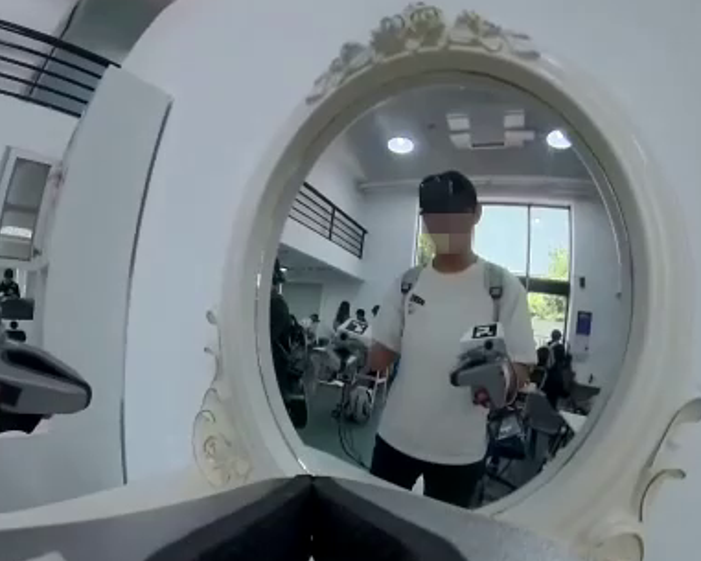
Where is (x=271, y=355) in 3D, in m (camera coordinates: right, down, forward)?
(-0.119, 0.112, 0.396)

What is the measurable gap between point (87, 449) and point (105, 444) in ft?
0.212

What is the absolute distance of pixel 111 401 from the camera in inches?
24.73

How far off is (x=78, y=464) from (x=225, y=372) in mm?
780

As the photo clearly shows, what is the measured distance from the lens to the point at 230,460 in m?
0.343

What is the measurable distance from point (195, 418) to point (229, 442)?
0.095 metres

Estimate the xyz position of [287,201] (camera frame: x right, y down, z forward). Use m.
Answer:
(-0.092, -0.123, 0.423)

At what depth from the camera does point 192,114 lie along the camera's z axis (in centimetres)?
67.2

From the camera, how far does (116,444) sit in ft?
2.028

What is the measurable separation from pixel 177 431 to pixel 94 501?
235 mm

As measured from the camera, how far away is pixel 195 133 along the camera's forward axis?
626mm

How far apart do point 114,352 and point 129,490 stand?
0.475 m

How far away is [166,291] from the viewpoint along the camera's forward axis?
1.875 ft

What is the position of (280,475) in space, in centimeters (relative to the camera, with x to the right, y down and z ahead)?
(-8.7, 24.9, 29.2)

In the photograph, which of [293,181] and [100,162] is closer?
[293,181]

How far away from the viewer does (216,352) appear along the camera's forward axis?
1.293 ft

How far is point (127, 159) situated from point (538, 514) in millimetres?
1164

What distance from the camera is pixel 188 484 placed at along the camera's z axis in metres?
0.359

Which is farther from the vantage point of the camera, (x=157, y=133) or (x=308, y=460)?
(x=157, y=133)

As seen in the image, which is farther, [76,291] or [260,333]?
[76,291]

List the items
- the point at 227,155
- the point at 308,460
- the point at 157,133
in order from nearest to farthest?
1. the point at 308,460
2. the point at 227,155
3. the point at 157,133

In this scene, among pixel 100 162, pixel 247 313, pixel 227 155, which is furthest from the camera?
pixel 100 162

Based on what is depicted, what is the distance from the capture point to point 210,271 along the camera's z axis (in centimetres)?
47.5
